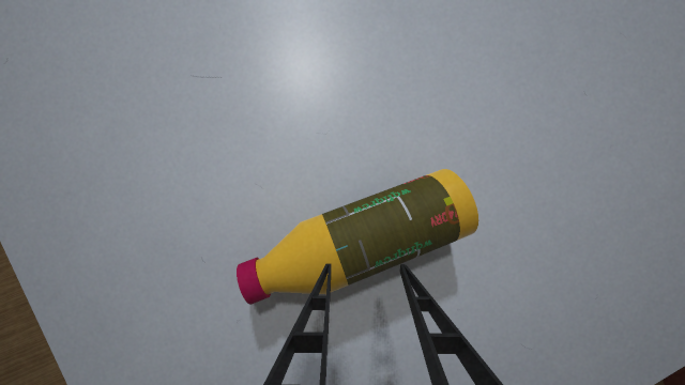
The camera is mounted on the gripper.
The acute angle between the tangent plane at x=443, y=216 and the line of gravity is 88 deg.
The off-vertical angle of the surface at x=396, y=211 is 61 deg.
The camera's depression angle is 83 deg.
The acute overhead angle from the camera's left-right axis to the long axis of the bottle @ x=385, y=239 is 20 deg.
